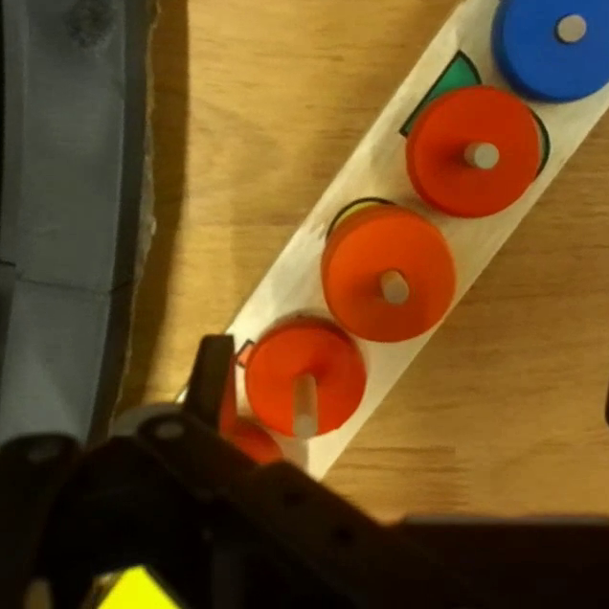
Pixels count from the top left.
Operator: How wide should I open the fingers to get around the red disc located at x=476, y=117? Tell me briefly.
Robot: About 37 millimetres, judging by the image.
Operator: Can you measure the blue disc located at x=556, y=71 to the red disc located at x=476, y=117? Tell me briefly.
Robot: ~25 millimetres
